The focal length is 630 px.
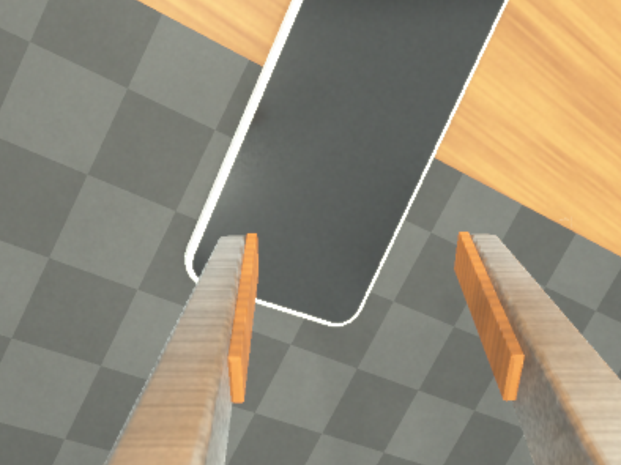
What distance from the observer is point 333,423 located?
280 mm

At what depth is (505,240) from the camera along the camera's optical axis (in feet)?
0.905

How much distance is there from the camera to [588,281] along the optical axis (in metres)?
0.296

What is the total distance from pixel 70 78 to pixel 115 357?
0.343 ft

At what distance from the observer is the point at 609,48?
263 millimetres

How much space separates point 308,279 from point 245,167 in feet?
0.168

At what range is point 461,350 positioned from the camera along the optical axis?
0.287 metres

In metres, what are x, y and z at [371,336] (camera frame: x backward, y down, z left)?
(-0.272, 0.044, -0.026)

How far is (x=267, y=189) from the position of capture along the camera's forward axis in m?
0.231

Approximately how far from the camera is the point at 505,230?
27.4 cm

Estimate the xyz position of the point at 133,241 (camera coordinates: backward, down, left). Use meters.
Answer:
(-0.232, 0.003, 0.065)

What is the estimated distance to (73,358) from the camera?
9.41 inches
